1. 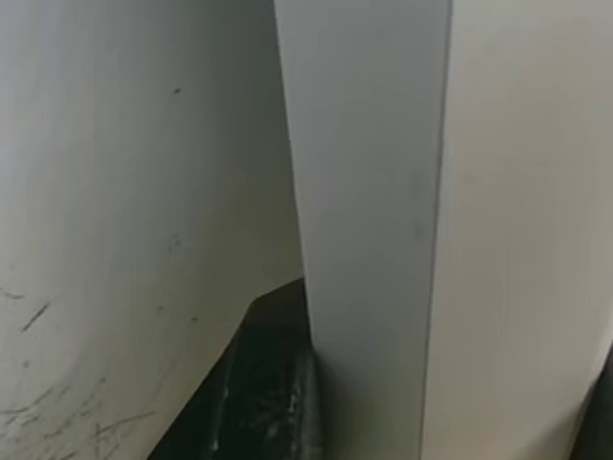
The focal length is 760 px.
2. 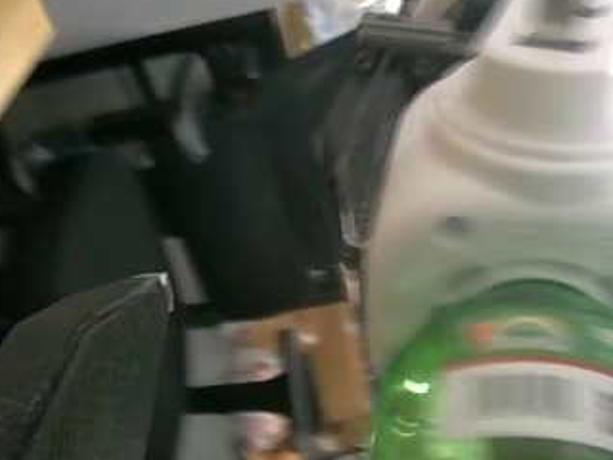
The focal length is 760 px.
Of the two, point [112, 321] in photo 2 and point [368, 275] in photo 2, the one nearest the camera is point [112, 321] in photo 2.
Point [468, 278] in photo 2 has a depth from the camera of 4.3 inches.
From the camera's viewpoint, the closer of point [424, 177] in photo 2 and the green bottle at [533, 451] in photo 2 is the green bottle at [533, 451] in photo 2.
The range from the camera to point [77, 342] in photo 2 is 3.0 inches.
